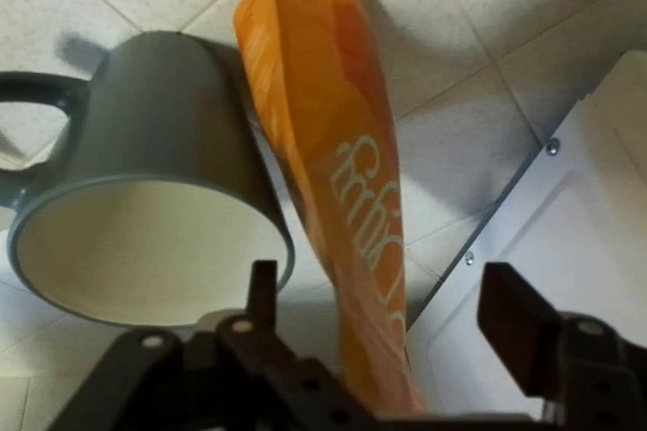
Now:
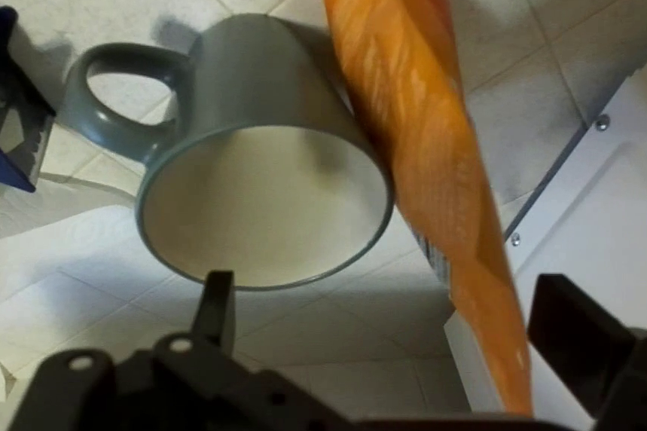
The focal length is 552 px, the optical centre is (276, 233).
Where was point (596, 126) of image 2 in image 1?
[547, 149]
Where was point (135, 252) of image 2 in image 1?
hidden
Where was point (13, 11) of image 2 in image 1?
out of view
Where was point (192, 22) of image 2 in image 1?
[98, 39]
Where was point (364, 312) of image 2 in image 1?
[322, 320]
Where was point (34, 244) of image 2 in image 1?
out of view
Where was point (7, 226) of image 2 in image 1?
out of view
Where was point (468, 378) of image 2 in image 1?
[424, 392]
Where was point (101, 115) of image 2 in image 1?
out of view
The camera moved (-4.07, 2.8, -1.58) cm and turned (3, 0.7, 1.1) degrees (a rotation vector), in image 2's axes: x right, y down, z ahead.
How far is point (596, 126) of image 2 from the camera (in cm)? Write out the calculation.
Same point in image 1: (547, 149)
Lens distortion: small
Corrected for the turn = (547, 149) rotated by (-3, -0.7, -1.1) degrees = (536, 174)
Disparity in x = 536 - 596 = -60 px
Pixels from centre = 536 - 276 = 260 px
Depth = (focal length × move right - pixels from centre × move ahead) / disparity = (552 × (-4.07) - 260 × (-1.58)) / (-60) = (-2246.64 - (-410.8)) / (-60) = -1835.84 / (-60) = 30.6 cm
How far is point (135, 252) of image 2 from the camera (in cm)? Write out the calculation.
Same point in image 1: hidden, so can't triangulate
Depth ≈ 37.4 cm
